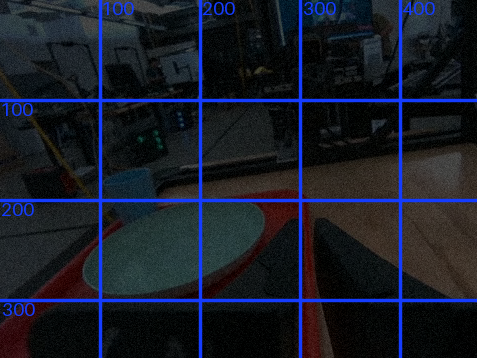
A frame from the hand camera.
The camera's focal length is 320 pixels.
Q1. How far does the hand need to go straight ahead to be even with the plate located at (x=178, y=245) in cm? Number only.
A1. 33.5

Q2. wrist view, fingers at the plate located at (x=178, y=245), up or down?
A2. down

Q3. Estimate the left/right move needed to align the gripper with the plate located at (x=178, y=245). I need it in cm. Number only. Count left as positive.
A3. +16.5

